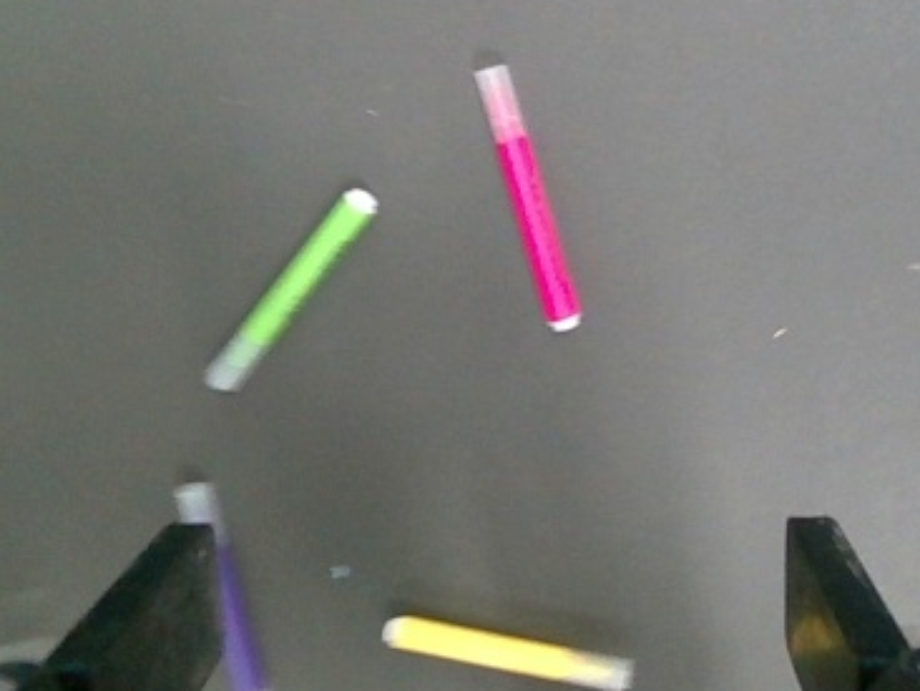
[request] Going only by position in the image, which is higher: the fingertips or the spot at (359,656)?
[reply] In the image, the fingertips appear higher than the spot at (359,656).
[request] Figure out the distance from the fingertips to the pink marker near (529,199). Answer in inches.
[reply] About 12.5 in from the pink marker near (529,199).
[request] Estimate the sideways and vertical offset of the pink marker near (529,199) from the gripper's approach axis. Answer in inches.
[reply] It's 0.4 in to the left and 1.7 in up.
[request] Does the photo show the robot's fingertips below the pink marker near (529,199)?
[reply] Yes.
